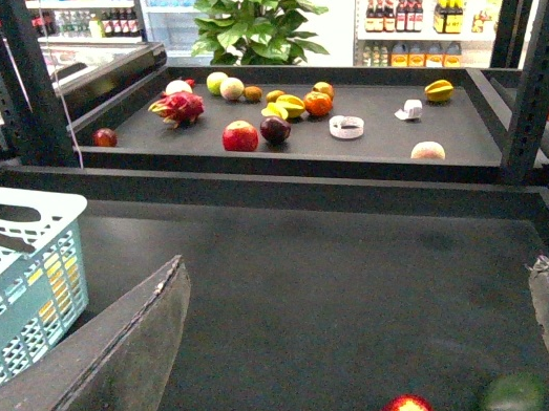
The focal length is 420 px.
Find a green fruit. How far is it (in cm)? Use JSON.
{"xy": [512, 397], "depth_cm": 47.9}
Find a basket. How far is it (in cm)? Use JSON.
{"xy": [35, 290], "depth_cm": 52.3}
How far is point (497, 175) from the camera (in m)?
0.865
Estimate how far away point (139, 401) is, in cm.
7.7
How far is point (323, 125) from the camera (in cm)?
121.7
